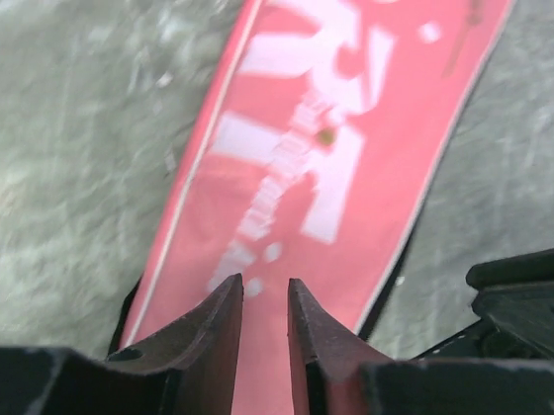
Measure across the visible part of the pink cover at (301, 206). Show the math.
True size ~ 15.9 cm
Endpoints: (184, 154), (399, 250)
Apparent size = sqrt((399 - 184)**2 + (250 - 154)**2) = 235 px
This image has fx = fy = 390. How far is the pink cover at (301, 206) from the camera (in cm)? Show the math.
Distance from the camera = focal length * true size / apparent size = 390 * 15.9 / 235 = 26.4 cm
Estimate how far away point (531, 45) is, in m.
0.459
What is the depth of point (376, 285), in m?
0.264
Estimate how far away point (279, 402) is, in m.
0.242
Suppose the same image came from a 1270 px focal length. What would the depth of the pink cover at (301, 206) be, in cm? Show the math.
Distance from the camera = focal length * true size / apparent size = 1270 * 15.9 / 235 = 85.9 cm
